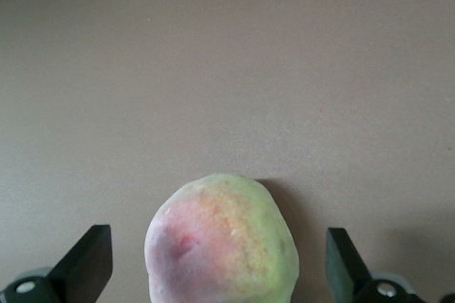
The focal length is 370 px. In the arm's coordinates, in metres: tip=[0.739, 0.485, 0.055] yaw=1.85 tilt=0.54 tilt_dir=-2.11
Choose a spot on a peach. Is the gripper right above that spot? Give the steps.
Peach: pixel (222, 254)
Where the gripper would land: (222, 235)
Offset right in the picture: about 0.005 m
Offset up in the picture: about -0.005 m
Picture right, in the arm's axes = (cos(yaw), sin(yaw)) = (cos(1.85), sin(1.85)) = (-0.276, 0.961)
Picture up, in the arm's axes = (-sin(yaw), cos(yaw)) = (-0.961, -0.276)
Move = offset right * picture right + offset up * picture up = 0.005 * (-0.276, 0.961) + (-0.005) * (-0.961, -0.276) = (0.003, 0.006) m
Target = tip + move = (0.739, 0.485) + (0.003, 0.006) = (0.742, 0.491) m
Distance to move = sqrt(0.003^2 + 0.006^2) = 0.007 m
Lined up (within 0.02 m)? 0.007 < 0.02, so yes
